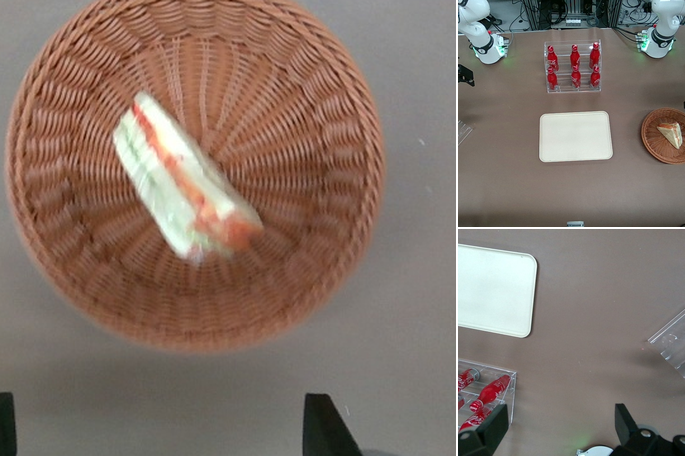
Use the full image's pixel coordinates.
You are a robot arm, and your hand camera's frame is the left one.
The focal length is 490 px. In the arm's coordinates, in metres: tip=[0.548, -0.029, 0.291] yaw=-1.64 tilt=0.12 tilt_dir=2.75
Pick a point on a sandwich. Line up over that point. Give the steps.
Sandwich: pixel (185, 193)
Where the gripper would land: (188, 257)
Error right in the picture ≈ -0.003 m
Error up in the picture ≈ 0.038 m
Picture right, in the arm's axes = (cos(yaw), sin(yaw)) = (cos(-1.64), sin(-1.64)) = (-0.069, -0.998)
Picture up, in the arm's axes = (-sin(yaw), cos(yaw)) = (0.998, -0.069)
Move = error right · picture right + error up · picture up = -0.003 · (-0.069, -0.998) + 0.038 · (0.998, -0.069) = (0.038, 0.000) m
New position = tip + move = (0.548, -0.029) + (0.038, 0.000) = (0.586, -0.029) m
Distance to move = √(0.038² + 0.000²) = 0.038 m
Lined up before moving (within 0.02 m)? 0.038 ≥ 0.02, so no
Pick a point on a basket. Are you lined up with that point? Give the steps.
Basket: pixel (298, 123)
Where the gripper would land: (188, 257)
Error right in the picture ≈ 0.086 m
Error up in the picture ≈ 0.078 m
Picture right, in the arm's axes = (cos(yaw), sin(yaw)) = (cos(-1.64), sin(-1.64)) = (-0.069, -0.998)
Picture up, in the arm's axes = (-sin(yaw), cos(yaw)) = (0.998, -0.069)
Move = error right · picture right + error up · picture up = 0.086 · (-0.069, -0.998) + 0.078 · (0.998, -0.069) = (0.072, -0.091) m
New position = tip + move = (0.548, -0.029) + (0.072, -0.091) = (0.620, -0.120) m
Distance to move = √(0.072² + (-0.091)²) = 0.116 m
Lined up (within 0.02 m)? 0.116 ≥ 0.02, so no
